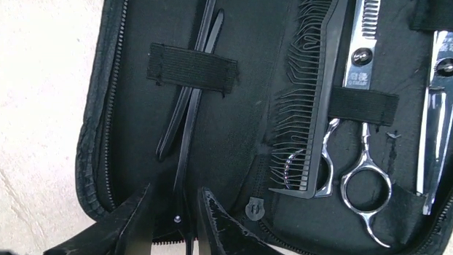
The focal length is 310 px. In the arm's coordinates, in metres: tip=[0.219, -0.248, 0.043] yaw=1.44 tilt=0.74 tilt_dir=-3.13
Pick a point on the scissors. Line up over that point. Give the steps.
Scissors: pixel (449, 40)
Where the gripper would land: (178, 187)
Error right in the picture ≈ 0.126 m
Error up in the picture ≈ 0.072 m
Picture right, in the arm's axes = (cos(yaw), sin(yaw)) = (cos(1.44), sin(1.44)) = (0.130, 0.991)
Picture up, in the arm's axes = (-sin(yaw), cos(yaw)) = (-0.991, 0.130)
Move = error right × picture right + error up × picture up = 0.126 × (0.130, 0.991) + 0.072 × (-0.991, 0.130) = (-0.055, 0.134) m
Target = tip + move = (0.219, -0.248) + (-0.055, 0.134) = (0.164, -0.114) m
Distance to move = √((-0.055)² + 0.134²) = 0.145 m
Lined up before the move (within 0.02 m)? 0.145 ≥ 0.02, so no
